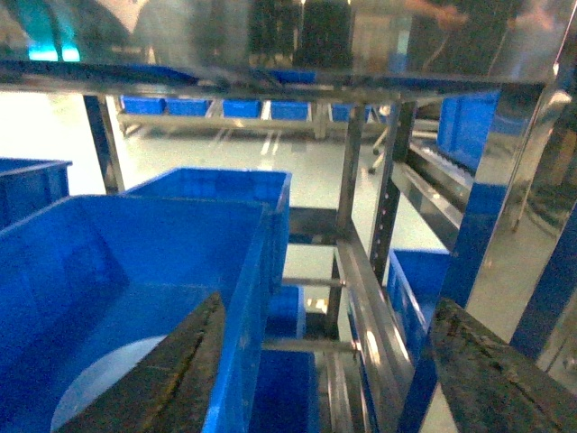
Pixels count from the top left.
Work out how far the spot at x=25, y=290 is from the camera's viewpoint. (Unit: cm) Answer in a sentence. Relative to the camera, the spot at x=25, y=290 sits at a depth of 47.5 cm.
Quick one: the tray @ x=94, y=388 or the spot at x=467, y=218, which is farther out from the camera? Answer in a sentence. Measured from the camera, the farther of the spot at x=467, y=218 and the tray @ x=94, y=388 is the tray @ x=94, y=388.
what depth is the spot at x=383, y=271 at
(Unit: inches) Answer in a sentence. The camera sees the spot at x=383, y=271 at a depth of 41.7 in.
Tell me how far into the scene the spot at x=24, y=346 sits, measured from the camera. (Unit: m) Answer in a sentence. The spot at x=24, y=346 sits 0.477 m from the camera.
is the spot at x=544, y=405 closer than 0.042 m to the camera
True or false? false
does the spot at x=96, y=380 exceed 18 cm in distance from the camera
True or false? true
